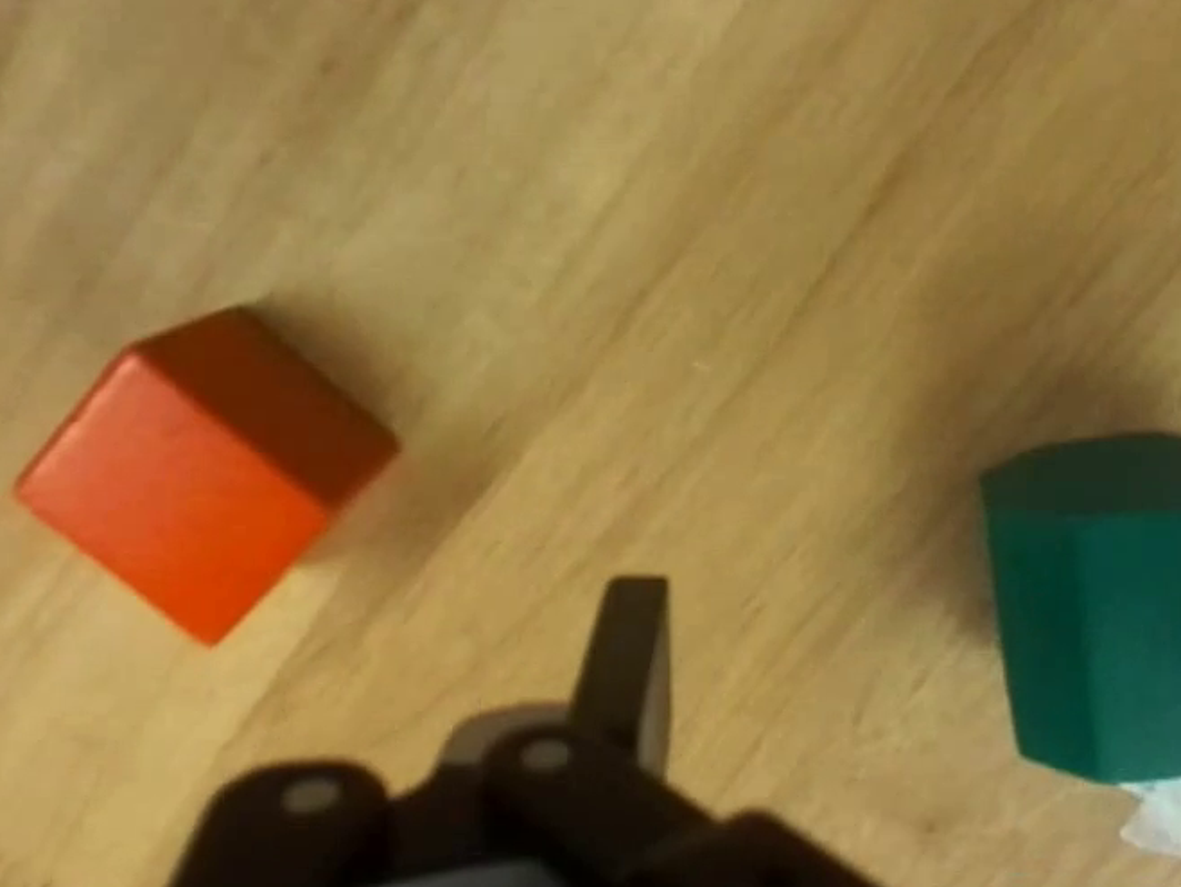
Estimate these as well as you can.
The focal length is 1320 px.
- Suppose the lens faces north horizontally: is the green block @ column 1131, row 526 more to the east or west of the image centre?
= east
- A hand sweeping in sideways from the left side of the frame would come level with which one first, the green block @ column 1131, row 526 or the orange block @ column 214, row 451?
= the orange block
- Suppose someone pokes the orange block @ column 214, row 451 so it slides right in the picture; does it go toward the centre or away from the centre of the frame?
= toward the centre
